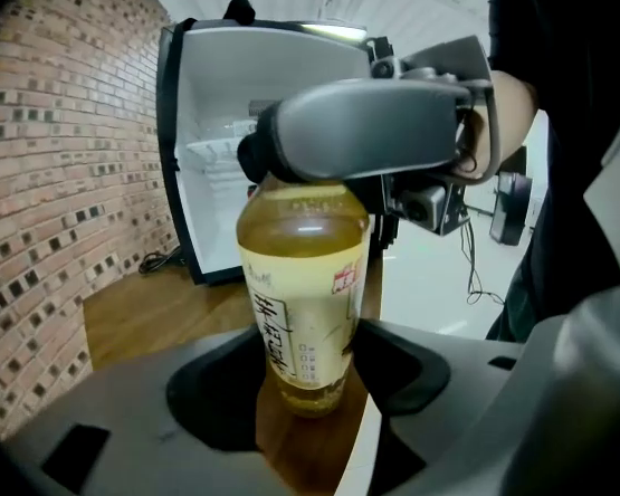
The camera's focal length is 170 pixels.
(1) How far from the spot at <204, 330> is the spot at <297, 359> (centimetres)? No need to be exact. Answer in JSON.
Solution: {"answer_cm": 22}
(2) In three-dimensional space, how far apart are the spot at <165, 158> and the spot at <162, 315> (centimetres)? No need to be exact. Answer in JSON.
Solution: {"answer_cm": 26}
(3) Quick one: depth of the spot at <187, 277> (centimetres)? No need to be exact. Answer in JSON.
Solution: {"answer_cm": 34}
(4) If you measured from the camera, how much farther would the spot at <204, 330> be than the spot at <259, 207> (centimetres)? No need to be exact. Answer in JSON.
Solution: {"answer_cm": 16}
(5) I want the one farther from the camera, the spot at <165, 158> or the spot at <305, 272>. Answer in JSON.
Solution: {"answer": "spot at <165, 158>"}
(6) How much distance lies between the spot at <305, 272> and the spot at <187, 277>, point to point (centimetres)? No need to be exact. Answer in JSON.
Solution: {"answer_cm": 40}
